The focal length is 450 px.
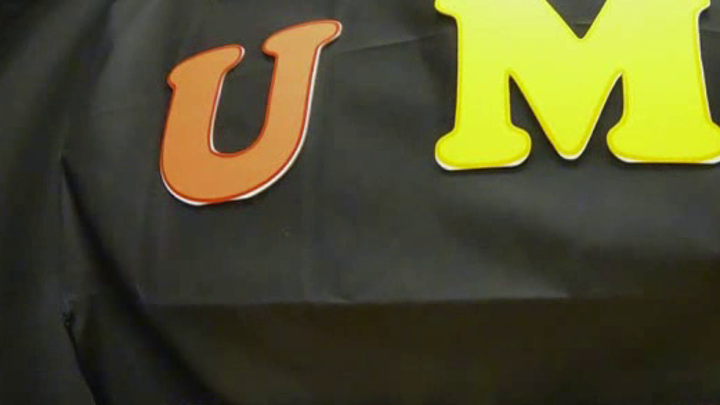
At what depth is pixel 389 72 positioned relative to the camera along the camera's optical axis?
54.3 centimetres

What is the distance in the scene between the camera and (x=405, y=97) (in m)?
0.53

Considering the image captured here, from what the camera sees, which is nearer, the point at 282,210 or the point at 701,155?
the point at 701,155

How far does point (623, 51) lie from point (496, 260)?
32.4 cm

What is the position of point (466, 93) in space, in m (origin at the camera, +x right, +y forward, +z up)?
(0.112, 0.497, 0.147)

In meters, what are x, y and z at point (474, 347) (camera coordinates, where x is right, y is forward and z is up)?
(0.122, 0.451, -0.181)

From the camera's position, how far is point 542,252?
17.04 inches

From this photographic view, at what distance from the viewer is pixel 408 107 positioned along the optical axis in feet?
1.72

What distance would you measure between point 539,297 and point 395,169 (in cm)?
23.2

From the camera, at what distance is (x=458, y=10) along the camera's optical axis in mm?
521

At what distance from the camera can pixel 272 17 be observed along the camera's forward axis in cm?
63.3

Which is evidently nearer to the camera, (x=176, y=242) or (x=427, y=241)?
(x=427, y=241)

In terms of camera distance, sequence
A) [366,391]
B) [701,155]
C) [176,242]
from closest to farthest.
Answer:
[701,155] < [366,391] < [176,242]

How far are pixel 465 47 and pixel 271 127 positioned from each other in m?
0.26

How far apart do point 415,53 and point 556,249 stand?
32.8 centimetres

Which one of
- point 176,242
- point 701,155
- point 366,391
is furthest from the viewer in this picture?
point 176,242

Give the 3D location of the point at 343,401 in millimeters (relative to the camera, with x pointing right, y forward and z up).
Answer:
(-37, 507, -272)

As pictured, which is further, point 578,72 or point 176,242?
point 176,242

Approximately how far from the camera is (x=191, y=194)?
60.3 cm

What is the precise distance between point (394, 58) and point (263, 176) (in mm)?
227

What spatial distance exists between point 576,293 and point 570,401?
0.15 m

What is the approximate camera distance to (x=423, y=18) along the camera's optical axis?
1.780 ft

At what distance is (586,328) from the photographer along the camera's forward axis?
1.335ft
